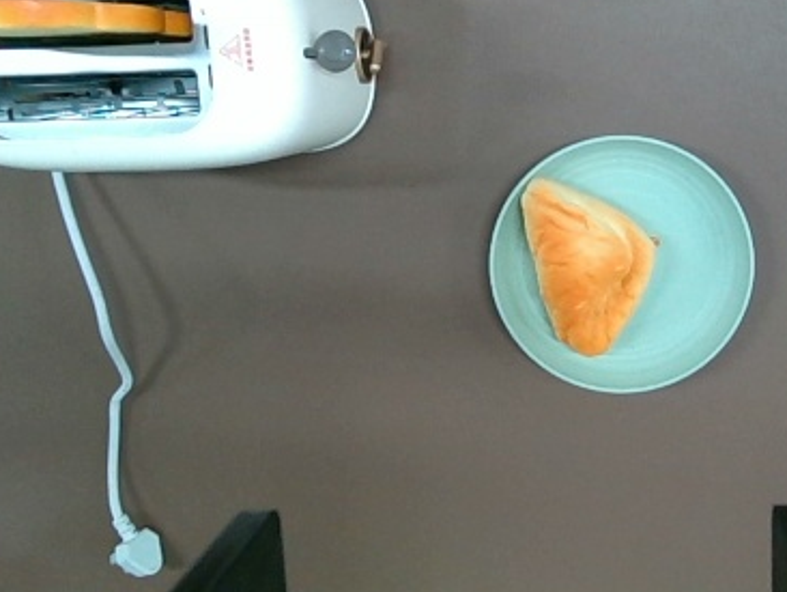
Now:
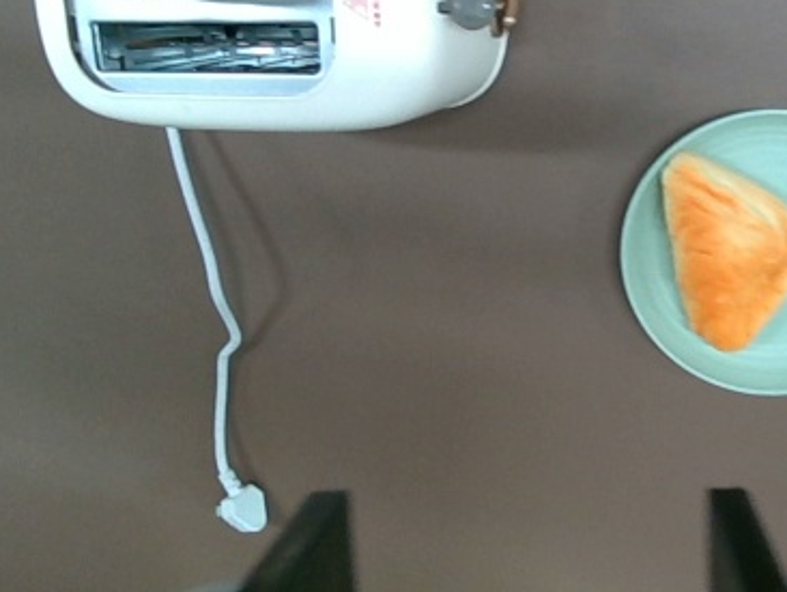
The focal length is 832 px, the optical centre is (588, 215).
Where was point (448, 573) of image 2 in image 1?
out of view
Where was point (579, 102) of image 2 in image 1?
[444, 139]
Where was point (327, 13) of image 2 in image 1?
[205, 61]
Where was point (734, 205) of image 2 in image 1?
[584, 221]
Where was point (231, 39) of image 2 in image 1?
[116, 95]
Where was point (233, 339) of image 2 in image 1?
[125, 382]
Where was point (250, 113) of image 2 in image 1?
[135, 153]
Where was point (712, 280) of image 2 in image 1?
[571, 290]
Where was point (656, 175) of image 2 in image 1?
[516, 199]
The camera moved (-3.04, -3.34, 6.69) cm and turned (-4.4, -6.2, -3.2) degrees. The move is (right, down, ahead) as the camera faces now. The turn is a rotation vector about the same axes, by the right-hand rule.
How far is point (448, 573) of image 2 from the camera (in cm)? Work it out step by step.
In image 1: out of view, so can't triangulate
Depth ≈ 67.6 cm
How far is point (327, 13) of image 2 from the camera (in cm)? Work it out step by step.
In image 1: (205, 61)
Lens distortion: small
With the camera's turn undone = (205, 61) rotated by (4.4, 6.2, 3.2) degrees = (314, -17)
Disparity in y = -17 - 13 = -30 px
Pixels from centre = -17 - 215 = -232 px
Depth = (focal length × move down - pixels from centre × move ahead) / disparity = (832 × (-3.34) - (-232) × 6.69) / (-30) = (-2778.88 - (-1552.08)) / (-30) = -1226.8 / (-30) = 40.9 cm
